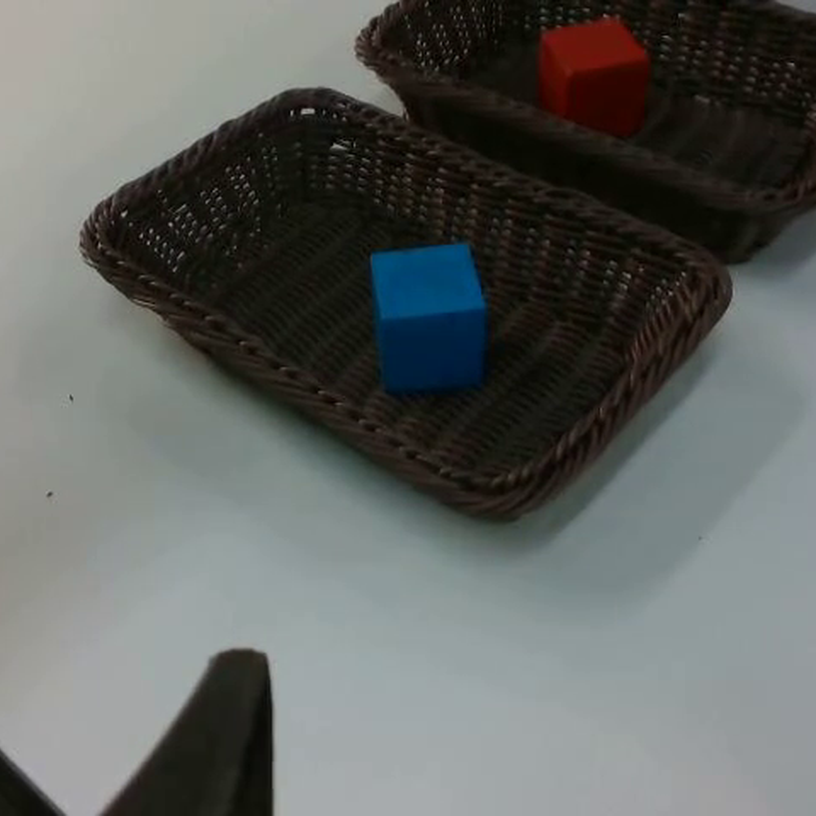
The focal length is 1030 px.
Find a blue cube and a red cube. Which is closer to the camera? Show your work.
Blue cube: pixel (429, 317), depth ≈ 47.8 cm
Red cube: pixel (592, 73), depth ≈ 59.8 cm
Comparison: 47.8 < 59.8
Closer to the camera: blue cube
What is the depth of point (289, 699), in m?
0.422
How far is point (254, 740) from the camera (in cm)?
9.5
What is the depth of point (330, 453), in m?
0.507
